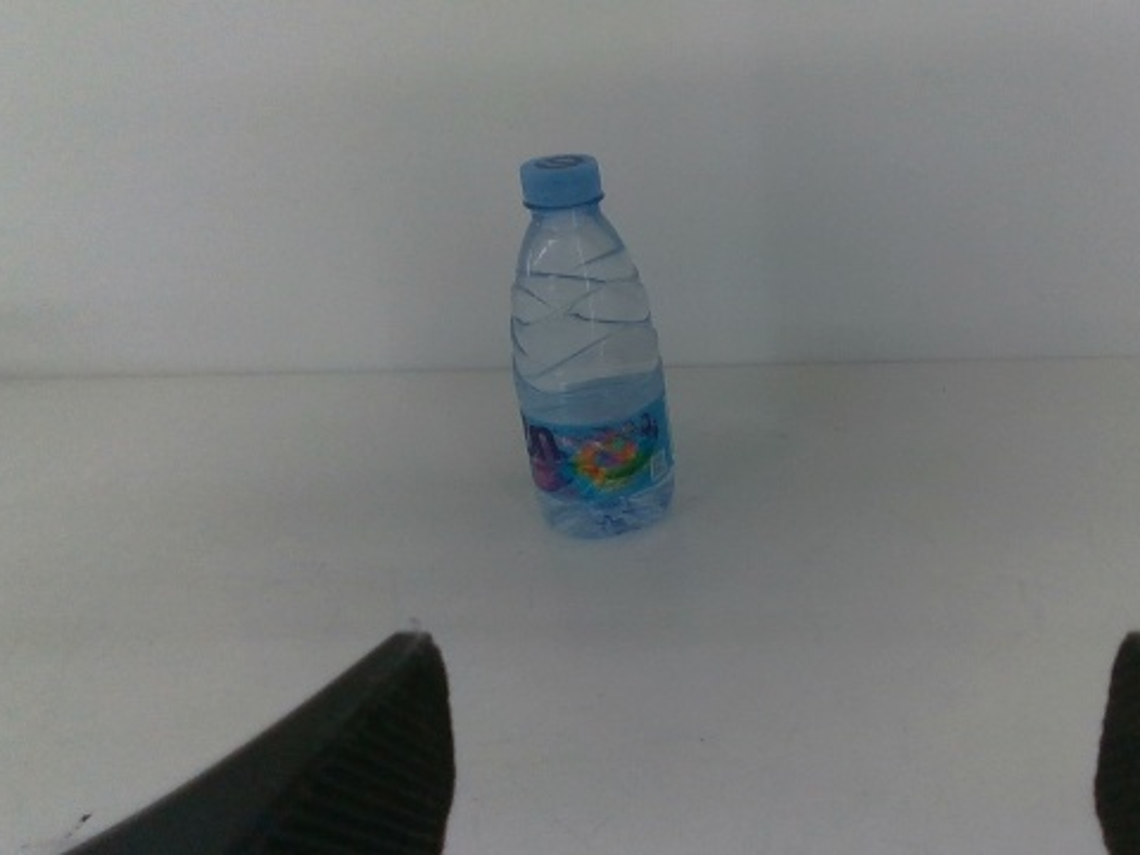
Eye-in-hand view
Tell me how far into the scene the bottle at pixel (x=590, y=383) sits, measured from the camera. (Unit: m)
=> Roughly 0.451 m.
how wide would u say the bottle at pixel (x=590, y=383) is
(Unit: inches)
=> Around 2.4 in across.
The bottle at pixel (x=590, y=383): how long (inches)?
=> around 6.5 in
